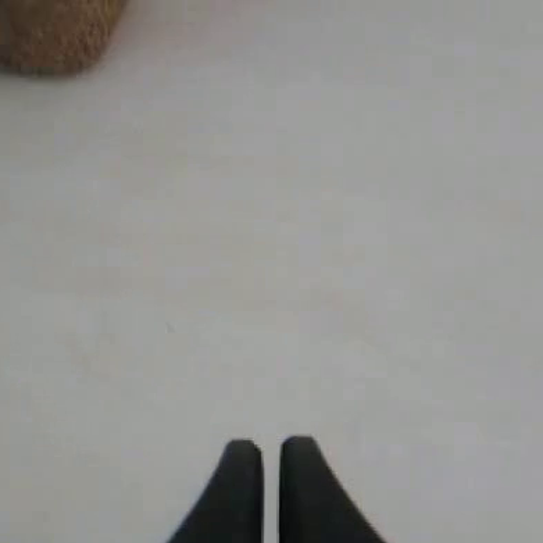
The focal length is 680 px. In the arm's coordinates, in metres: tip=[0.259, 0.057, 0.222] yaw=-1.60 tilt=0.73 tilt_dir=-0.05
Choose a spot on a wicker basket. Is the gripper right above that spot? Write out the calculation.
Wicker basket: pixel (24, 35)
Going straight down, the gripper lands at: (252, 537)
Offset right in the picture ≈ -0.141 m
Offset up in the picture ≈ 0.279 m
Picture right, in the arm's axes = (cos(yaw), sin(yaw)) = (cos(-1.60), sin(-1.60)) = (-0.029, -1.000)
Picture up, in the arm's axes = (-sin(yaw), cos(yaw)) = (1.000, -0.029)
Move = offset right × picture right + offset up × picture up = -0.141 × (-0.029, -1.000) + 0.279 × (1.000, -0.029) = (0.283, 0.133) m
New position = tip + move = (0.259, 0.057) + (0.283, 0.133) = (0.542, 0.190) m
Distance to move = √(0.283² + 0.133²) = 0.313 m
Lined up (within 0.02 m)? 0.313 ≥ 0.02, so no
